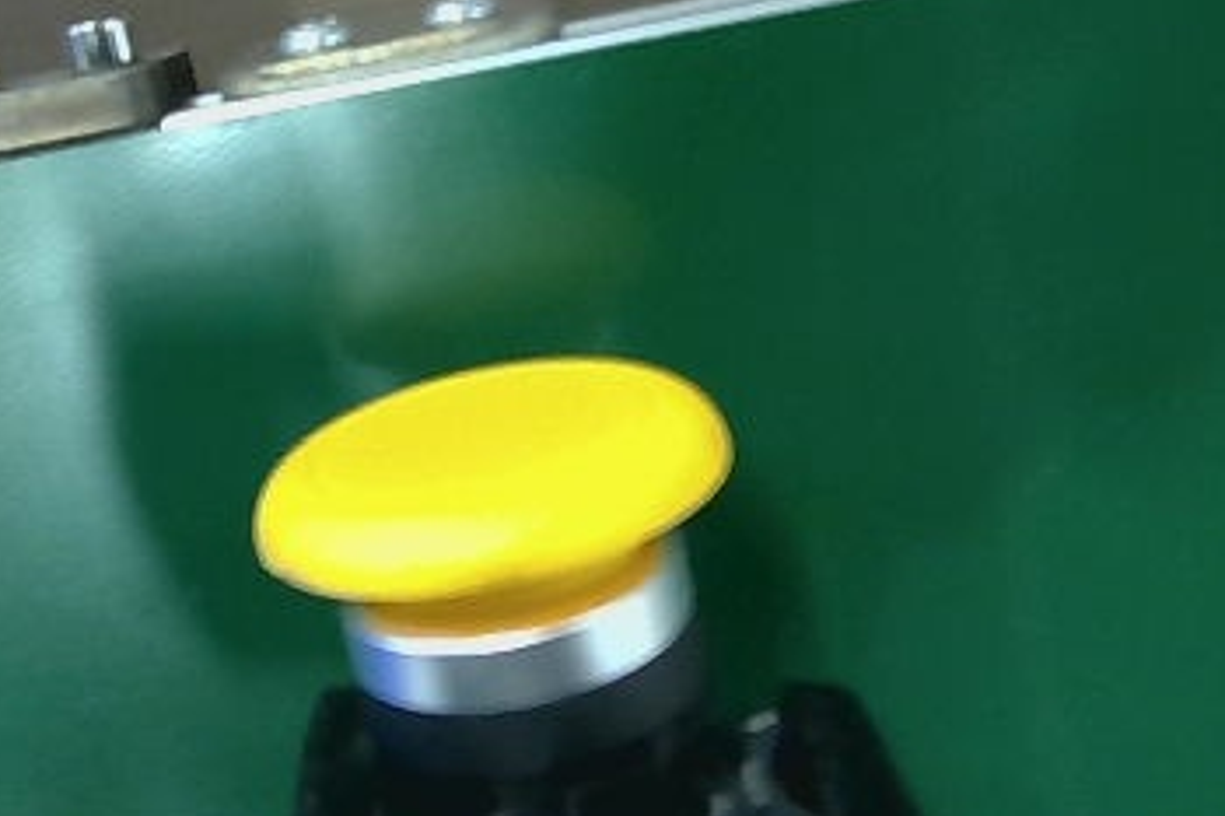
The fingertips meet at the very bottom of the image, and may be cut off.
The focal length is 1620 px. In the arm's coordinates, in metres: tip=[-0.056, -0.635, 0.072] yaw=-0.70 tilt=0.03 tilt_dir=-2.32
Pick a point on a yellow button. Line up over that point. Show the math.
Yellow button: pixel (488, 492)
Where the gripper would land: (611, 781)
Gap right in the picture ≈ -0.011 m
Gap up in the picture ≈ 0.036 m
Picture right, in the arm's axes = (cos(yaw), sin(yaw)) = (cos(-0.70), sin(-0.70)) = (0.765, -0.644)
Picture up, in the arm's axes = (-sin(yaw), cos(yaw)) = (0.644, 0.765)
Move = gap right × picture right + gap up × picture up = -0.011 × (0.765, -0.644) + 0.036 × (0.644, 0.765) = (0.015, 0.035) m
New position = tip + move = (-0.056, -0.635) + (0.015, 0.035) = (-0.041, -0.600) m
Distance to move = √(0.015² + 0.035²) = 0.038 m
Lined up already (within 0.02 m)? 0.038 ≥ 0.02, so no
